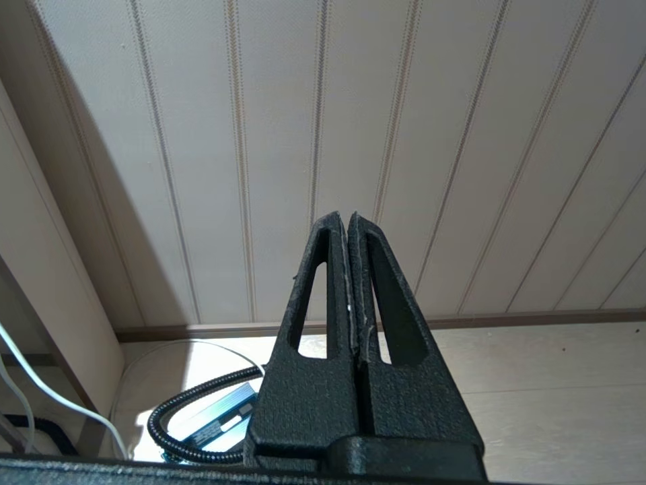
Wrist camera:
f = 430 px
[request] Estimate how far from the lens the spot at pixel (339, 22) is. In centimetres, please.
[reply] It's 52.0 centimetres away.
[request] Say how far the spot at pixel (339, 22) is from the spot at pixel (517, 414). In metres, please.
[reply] It comes to 0.689 metres.
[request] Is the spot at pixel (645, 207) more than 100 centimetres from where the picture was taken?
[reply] No.
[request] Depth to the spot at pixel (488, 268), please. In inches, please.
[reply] 32.6 inches.
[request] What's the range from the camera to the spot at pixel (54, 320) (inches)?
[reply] I'd say 24.3 inches.
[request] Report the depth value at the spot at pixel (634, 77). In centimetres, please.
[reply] 56.2 centimetres or so.
